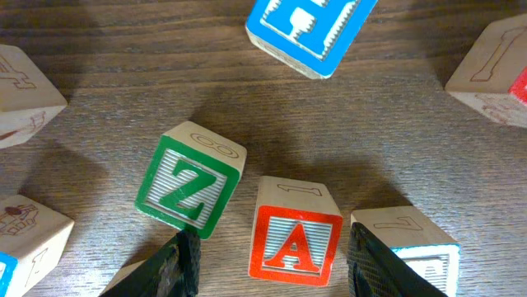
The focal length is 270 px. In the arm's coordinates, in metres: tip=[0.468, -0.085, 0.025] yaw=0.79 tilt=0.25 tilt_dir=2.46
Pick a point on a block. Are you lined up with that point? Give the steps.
Block: at (297, 225)
Where the gripper would land: (261, 242)
Offset right in the picture ~ 0.013 m
Offset up in the picture ~ 0.007 m
Picture right, in the arm's axes = (cos(yaw), sin(yaw)) = (cos(0.79), sin(0.79)) = (0.704, 0.710)
Picture up, in the arm's axes = (-sin(yaw), cos(yaw)) = (-0.710, 0.704)
Move = offset right * picture right + offset up * picture up = 0.013 * (0.704, 0.710) + 0.007 * (-0.710, 0.704) = (0.004, 0.014) m
New position = tip + move = (0.468, -0.085) + (0.004, 0.014) = (0.472, -0.071) m
Distance to move = sqrt(0.004**2 + 0.014**2) = 0.015 m
Lined up (within 0.02 m)? 0.015 < 0.02, so yes
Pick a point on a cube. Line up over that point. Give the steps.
Cube: at (194, 172)
Where the gripper would land: (261, 242)
Offset right in the picture ~ -0.023 m
Offset up in the picture ~ 0.026 m
Picture right, in the arm's axes = (cos(yaw), sin(yaw)) = (cos(0.79), sin(0.79)) = (0.704, 0.710)
Picture up, in the arm's axes = (-sin(yaw), cos(yaw)) = (-0.710, 0.704)
Move = offset right * picture right + offset up * picture up = -0.023 * (0.704, 0.710) + 0.026 * (-0.710, 0.704) = (-0.035, 0.002) m
New position = tip + move = (0.468, -0.085) + (-0.035, 0.002) = (0.433, -0.083) m
Distance to move = sqrt((-0.035)**2 + 0.002**2) = 0.035 m
Lined up already (within 0.02 m)? 0.035 >= 0.02, so no
